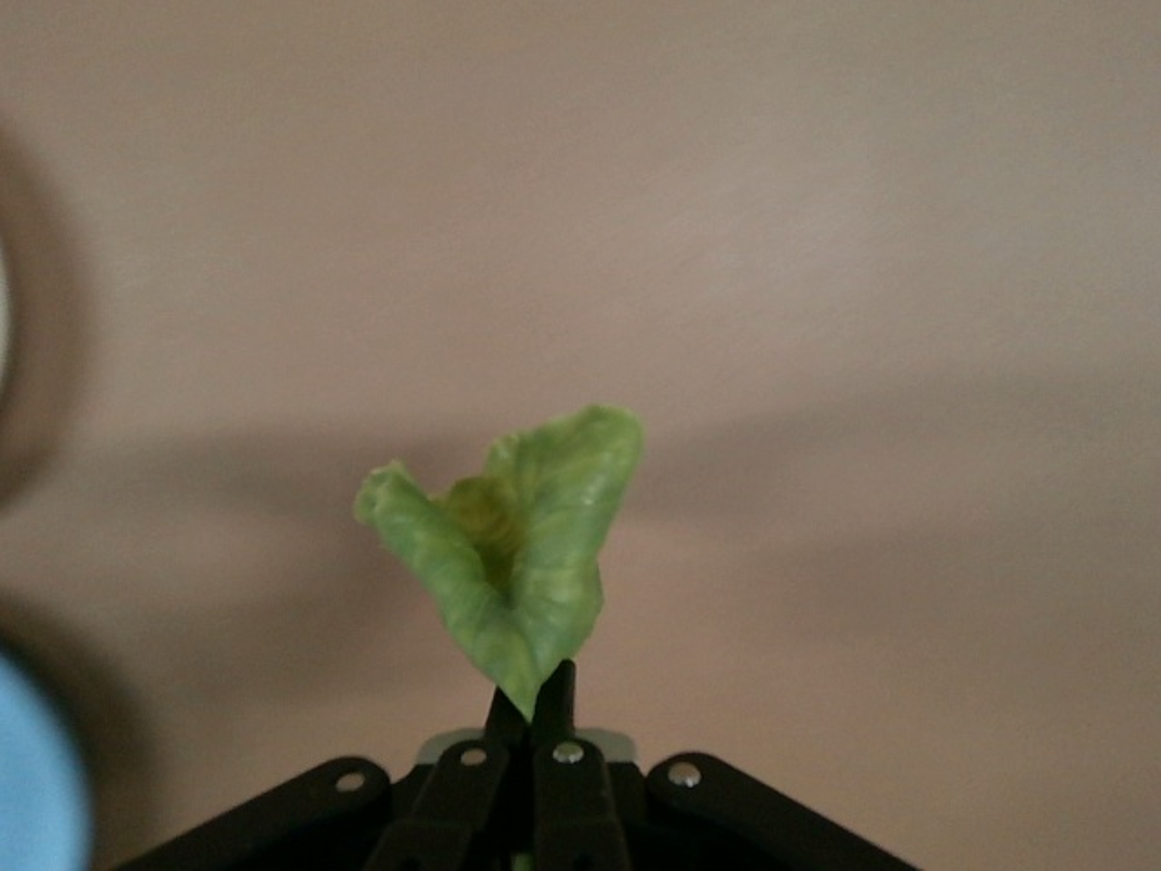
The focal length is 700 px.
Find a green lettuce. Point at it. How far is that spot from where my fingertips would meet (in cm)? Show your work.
Where the fingertips would meet: at (538, 694), depth ≈ 16.4 cm
Green lettuce: at (501, 548), depth ≈ 15.2 cm
Forward = object depth - fingertip depth = 15.2 - 16.4 = -1.2 cm
Right of the fingertips ≈ -0.7 cm
Down from the fingertips ≈ -3.6 cm
Total distance = sqrt(forward^2 + right^2 + down^2) = sqrt((-1.2)^2 + (-0.7)^2 + (-3.6)^2) = 3.9 cm
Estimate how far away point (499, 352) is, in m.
0.29
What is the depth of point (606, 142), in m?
0.29
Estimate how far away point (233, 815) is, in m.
0.10
